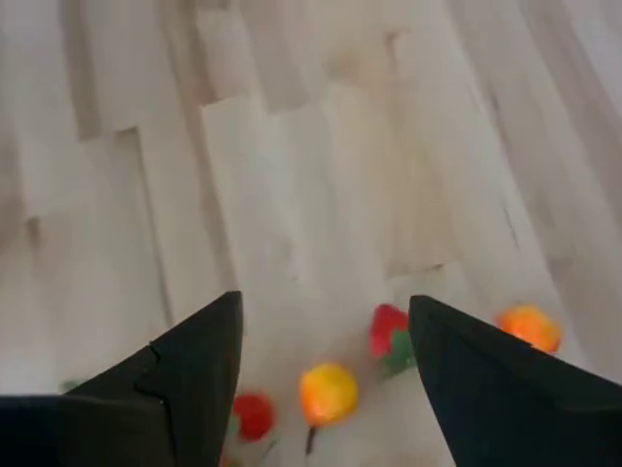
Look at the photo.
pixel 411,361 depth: 21.8 cm
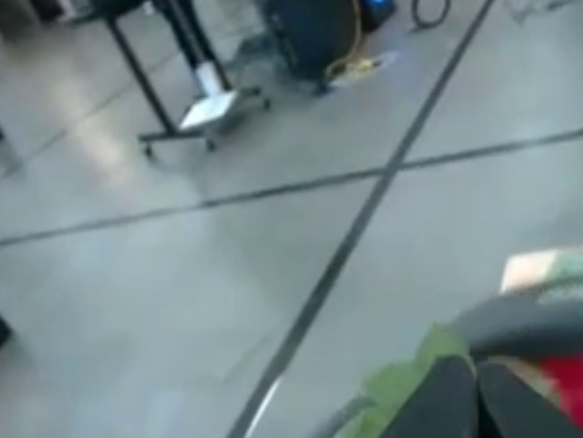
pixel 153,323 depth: 264.3 cm
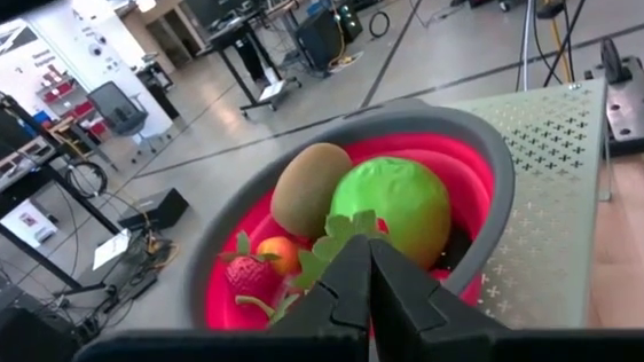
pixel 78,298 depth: 257.6 cm
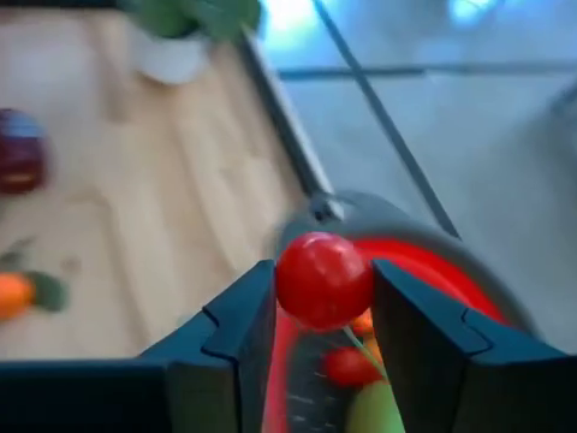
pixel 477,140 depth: 210.3 cm
